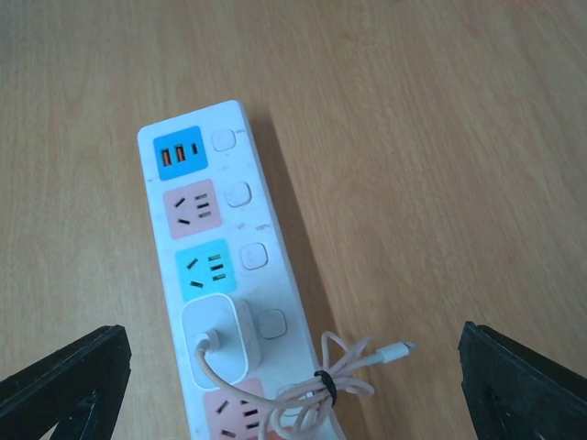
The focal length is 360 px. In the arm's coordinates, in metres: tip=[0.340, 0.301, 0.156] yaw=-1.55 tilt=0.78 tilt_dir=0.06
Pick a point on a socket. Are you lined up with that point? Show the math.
Socket: pixel (193, 210)
Where the gripper would land if it went straight down: (301, 342)
Error right in the picture: about -0.069 m
Error up in the picture: about 0.080 m
Picture right, in the arm's axes = (cos(yaw), sin(yaw)) = (cos(-1.55), sin(-1.55)) = (0.021, -1.000)
Picture up, in the arm's axes = (-sin(yaw), cos(yaw)) = (1.000, 0.021)
Move = error right * picture right + error up * picture up = -0.069 * (0.021, -1.000) + 0.080 * (1.000, 0.021) = (0.079, 0.071) m
Goal = tip + move = (0.340, 0.301) + (0.079, 0.071) = (0.419, 0.372) m
Distance to move = sqrt(0.079^2 + 0.071^2) = 0.106 m
Lined up (within 0.02 m)? 0.106 >= 0.02, so no
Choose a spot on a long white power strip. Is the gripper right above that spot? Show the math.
Long white power strip: pixel (218, 240)
Where the gripper would land if it went straight down: (301, 342)
Error right in the picture: about -0.051 m
Error up in the picture: about 0.060 m
Picture right, in the arm's axes = (cos(yaw), sin(yaw)) = (cos(-1.55), sin(-1.55)) = (0.021, -1.000)
Picture up, in the arm's axes = (-sin(yaw), cos(yaw)) = (1.000, 0.021)
Move = error right * picture right + error up * picture up = -0.051 * (0.021, -1.000) + 0.060 * (1.000, 0.021) = (0.059, 0.052) m
Goal = tip + move = (0.340, 0.301) + (0.059, 0.052) = (0.399, 0.353) m
Distance to move = sqrt(0.059^2 + 0.052^2) = 0.079 m
Lined up (within 0.02 m)? 0.079 >= 0.02, so no
